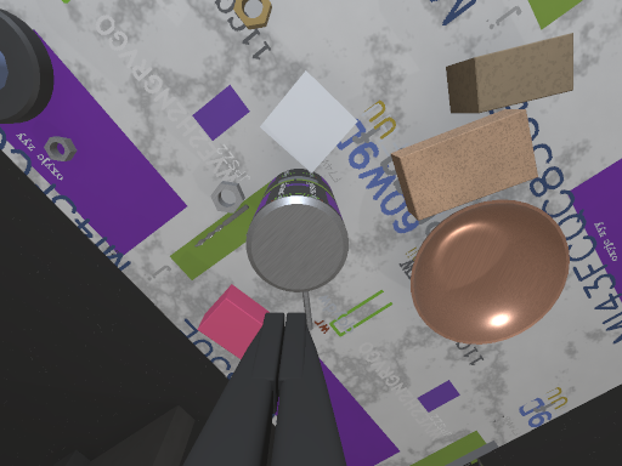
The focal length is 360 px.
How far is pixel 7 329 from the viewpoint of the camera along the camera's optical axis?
4.324 feet

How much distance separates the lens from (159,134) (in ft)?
1.052

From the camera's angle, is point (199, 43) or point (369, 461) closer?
point (199, 43)

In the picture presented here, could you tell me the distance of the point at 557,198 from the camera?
347 millimetres

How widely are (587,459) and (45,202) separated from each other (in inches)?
93.96

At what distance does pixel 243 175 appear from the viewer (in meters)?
0.334

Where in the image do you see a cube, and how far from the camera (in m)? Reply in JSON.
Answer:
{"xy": [309, 123], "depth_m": 0.270}

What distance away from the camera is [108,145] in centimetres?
32.3

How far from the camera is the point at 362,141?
326 mm

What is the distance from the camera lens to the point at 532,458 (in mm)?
1577

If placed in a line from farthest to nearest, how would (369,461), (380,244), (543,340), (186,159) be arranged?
(369,461)
(543,340)
(380,244)
(186,159)

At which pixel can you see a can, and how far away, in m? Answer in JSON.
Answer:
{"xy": [298, 233], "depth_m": 0.224}

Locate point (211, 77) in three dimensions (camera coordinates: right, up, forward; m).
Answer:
(-0.084, 0.133, 0.307)

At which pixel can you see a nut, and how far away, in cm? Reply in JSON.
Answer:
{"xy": [219, 200], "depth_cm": 33.0}

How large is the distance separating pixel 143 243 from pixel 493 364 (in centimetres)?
39.9

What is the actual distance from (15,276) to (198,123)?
133.9cm

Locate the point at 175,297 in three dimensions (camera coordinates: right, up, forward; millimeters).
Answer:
(-140, -67, 372)

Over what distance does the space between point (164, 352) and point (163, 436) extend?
291 millimetres

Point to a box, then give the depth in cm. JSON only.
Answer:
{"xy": [233, 320], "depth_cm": 34.7}

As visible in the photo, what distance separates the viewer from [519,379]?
0.415m

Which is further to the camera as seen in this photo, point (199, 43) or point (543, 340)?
point (543, 340)
